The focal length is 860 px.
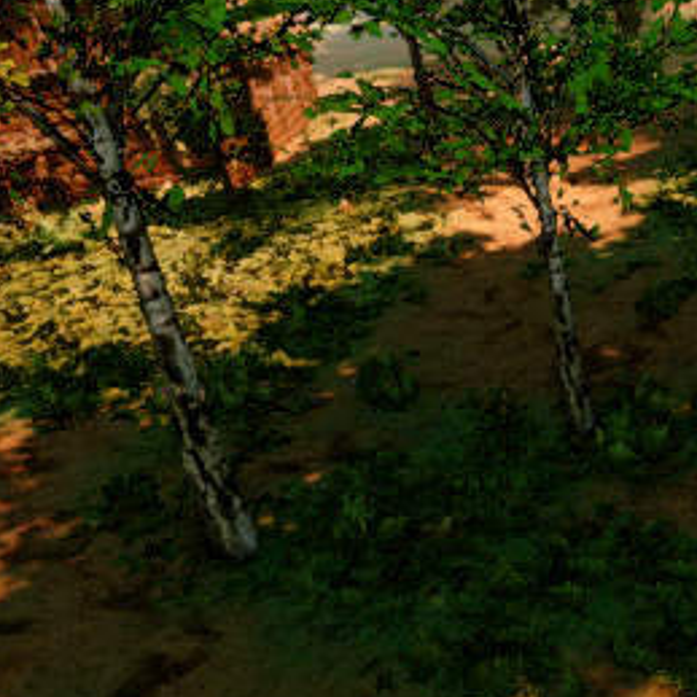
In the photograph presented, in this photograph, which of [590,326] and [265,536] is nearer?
[265,536]

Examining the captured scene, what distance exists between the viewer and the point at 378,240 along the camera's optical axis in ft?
50.5

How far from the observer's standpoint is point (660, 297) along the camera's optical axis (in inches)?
389

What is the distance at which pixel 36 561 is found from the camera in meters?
8.33

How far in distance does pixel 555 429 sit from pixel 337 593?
114 inches

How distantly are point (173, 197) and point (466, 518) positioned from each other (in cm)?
374

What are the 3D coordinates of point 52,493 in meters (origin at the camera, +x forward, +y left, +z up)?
(9.51, 2.89, -1.46)

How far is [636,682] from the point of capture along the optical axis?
5.12m

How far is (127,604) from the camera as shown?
7.29 metres

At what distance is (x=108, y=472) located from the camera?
9.68 meters

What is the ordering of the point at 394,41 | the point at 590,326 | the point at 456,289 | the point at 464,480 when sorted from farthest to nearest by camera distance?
the point at 394,41 > the point at 456,289 > the point at 590,326 > the point at 464,480

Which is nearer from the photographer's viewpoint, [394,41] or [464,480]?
[464,480]

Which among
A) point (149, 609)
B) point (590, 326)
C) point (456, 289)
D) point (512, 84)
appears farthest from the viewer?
point (456, 289)

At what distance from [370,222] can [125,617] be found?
10.3 metres

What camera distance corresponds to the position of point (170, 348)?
22.8 ft

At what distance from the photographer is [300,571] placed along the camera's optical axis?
6.90m

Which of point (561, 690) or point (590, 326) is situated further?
point (590, 326)

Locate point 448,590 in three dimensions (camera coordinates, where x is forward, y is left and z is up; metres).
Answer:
(6.32, -0.76, -1.77)

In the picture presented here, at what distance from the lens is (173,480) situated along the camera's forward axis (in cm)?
913

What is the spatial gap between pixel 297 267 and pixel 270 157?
12.5 metres

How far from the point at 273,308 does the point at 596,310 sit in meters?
5.10

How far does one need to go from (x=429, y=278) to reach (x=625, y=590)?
825 centimetres

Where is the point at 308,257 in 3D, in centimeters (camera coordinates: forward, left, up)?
(1496, 58, 157)
